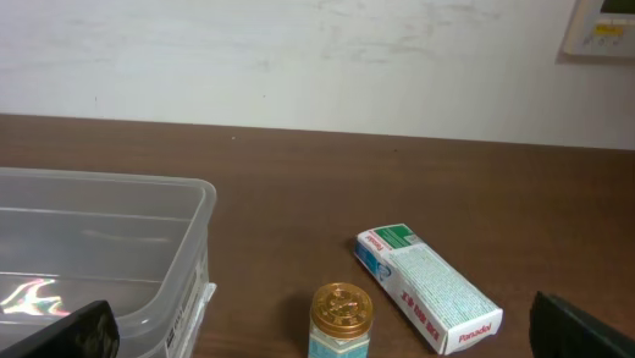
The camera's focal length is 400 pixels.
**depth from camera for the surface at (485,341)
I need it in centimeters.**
Around 29.9 cm.

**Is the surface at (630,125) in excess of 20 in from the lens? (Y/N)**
Y.

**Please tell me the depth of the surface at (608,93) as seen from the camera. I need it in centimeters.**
The depth is 58.8 cm.

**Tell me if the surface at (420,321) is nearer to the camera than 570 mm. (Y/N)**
Y.

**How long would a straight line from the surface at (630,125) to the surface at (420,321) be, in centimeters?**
About 54.7 cm, straight-line.

